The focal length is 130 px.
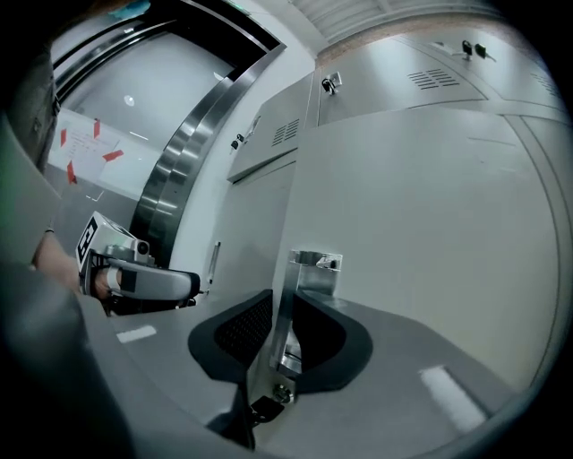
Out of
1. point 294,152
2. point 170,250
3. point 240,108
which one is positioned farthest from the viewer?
point 240,108

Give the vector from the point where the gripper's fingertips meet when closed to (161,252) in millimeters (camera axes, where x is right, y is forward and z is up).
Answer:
(-327, 179, -19)

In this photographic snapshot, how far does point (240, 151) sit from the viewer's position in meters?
0.390

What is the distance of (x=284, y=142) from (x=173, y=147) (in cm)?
34.9

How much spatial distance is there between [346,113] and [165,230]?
48.6cm

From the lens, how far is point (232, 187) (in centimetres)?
38.2

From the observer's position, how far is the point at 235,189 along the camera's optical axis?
358 millimetres

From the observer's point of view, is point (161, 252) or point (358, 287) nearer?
point (358, 287)

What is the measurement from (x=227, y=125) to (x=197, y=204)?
345 millimetres

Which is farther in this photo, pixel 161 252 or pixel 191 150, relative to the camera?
pixel 191 150

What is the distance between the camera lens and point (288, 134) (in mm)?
256

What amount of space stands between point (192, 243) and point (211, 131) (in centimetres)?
38.9

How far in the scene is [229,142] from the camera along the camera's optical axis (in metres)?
0.447

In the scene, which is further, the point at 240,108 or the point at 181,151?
the point at 240,108

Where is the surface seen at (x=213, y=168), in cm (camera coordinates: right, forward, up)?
(-24.5, 40.7, 19.5)

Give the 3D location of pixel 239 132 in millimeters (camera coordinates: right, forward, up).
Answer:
(-190, 478, 385)

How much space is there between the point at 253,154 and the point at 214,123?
26.9 cm

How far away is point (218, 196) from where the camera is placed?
41.4 cm

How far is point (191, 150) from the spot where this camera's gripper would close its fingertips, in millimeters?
476

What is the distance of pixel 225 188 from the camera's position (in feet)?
1.408

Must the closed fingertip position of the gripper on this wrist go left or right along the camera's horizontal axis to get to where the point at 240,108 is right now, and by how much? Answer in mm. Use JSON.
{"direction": "left", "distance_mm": 199}

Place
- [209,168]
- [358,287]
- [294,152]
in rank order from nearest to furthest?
1. [358,287]
2. [294,152]
3. [209,168]

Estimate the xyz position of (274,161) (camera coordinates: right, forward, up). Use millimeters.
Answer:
(-24, 274, 137)

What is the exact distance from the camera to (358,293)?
10.5 cm

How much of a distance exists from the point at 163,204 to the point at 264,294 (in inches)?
15.38

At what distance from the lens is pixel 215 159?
0.412 meters
